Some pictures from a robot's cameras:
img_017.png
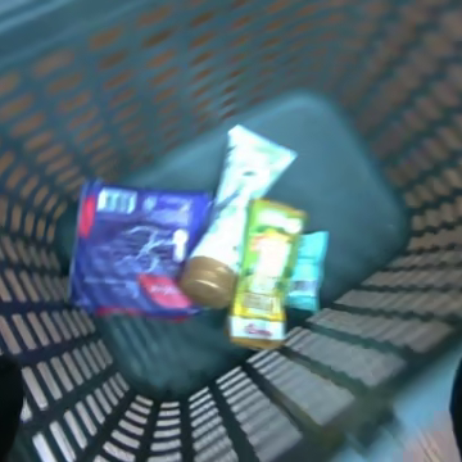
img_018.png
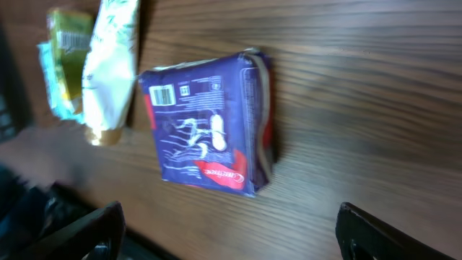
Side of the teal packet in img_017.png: right.
